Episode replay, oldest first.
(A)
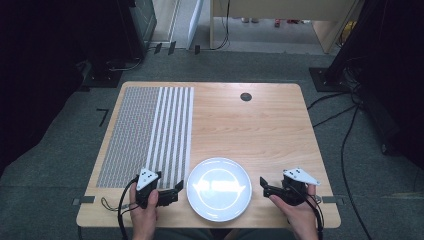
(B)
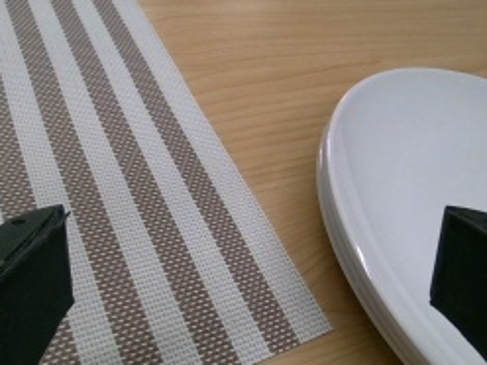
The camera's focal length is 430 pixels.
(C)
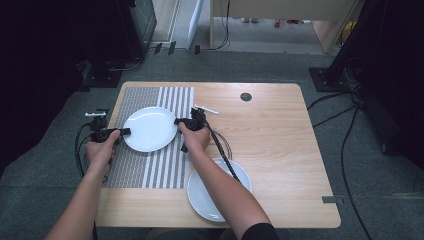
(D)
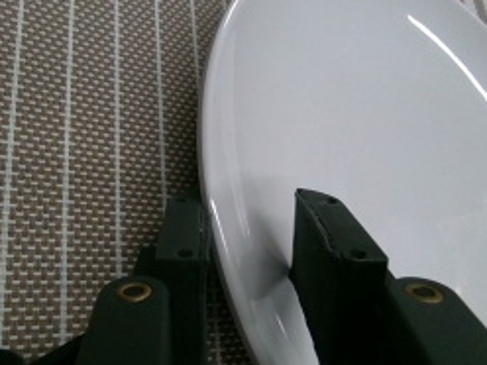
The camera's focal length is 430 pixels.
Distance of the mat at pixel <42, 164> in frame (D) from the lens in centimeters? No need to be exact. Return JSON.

{"estimate_cm": 10}

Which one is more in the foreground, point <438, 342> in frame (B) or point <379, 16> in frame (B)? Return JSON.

{"estimate": "point <438, 342> in frame (B)"}

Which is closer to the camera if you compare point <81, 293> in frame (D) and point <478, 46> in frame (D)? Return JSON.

{"estimate": "point <81, 293> in frame (D)"}

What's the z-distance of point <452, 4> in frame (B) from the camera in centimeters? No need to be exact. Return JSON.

{"estimate_cm": 40}

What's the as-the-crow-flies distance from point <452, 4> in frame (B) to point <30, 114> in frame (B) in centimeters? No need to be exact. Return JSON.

{"estimate_cm": 38}

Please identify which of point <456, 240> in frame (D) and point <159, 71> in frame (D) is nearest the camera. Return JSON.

{"estimate": "point <159, 71> in frame (D)"}

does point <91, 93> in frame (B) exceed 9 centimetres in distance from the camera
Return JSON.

{"estimate": true}

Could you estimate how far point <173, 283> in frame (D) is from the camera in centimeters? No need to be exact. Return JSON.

{"estimate_cm": 7}

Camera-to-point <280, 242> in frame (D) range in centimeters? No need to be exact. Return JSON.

{"estimate_cm": 11}

